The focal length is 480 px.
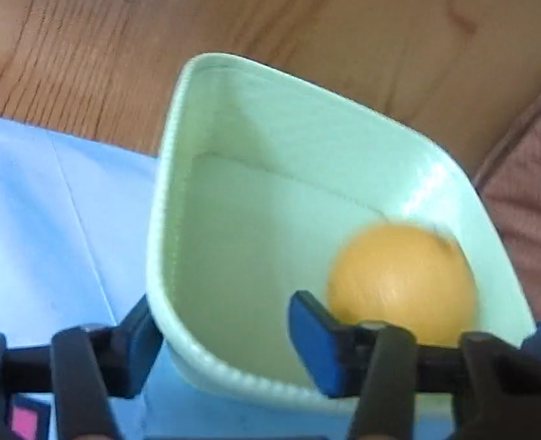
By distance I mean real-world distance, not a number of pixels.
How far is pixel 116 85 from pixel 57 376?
0.557ft

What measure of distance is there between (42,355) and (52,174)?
3.78 inches

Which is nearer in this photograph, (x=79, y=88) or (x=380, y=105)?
(x=79, y=88)

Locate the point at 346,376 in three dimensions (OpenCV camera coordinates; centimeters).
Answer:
(1.7, 3.5, 10.2)

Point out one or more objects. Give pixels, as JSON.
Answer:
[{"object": "yellow-orange fruit", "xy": [404, 279]}, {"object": "pale green tray", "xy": [172, 201]}]

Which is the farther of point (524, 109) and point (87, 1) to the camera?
point (524, 109)

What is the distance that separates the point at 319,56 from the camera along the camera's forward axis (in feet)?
0.801

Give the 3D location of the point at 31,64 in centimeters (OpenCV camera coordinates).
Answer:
(-11.0, -7.2, 19.6)

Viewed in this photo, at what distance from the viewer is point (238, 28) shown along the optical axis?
22.5 centimetres

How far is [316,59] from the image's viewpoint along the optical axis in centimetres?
24.5

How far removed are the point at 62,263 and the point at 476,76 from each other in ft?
0.792

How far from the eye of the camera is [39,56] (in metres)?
0.197

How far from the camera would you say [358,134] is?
21.0 cm

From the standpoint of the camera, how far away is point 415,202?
229 mm

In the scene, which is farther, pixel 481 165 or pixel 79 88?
pixel 481 165

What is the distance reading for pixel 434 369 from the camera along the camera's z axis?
9.1 centimetres

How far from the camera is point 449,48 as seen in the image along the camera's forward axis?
243 millimetres

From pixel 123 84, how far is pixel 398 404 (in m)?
0.193
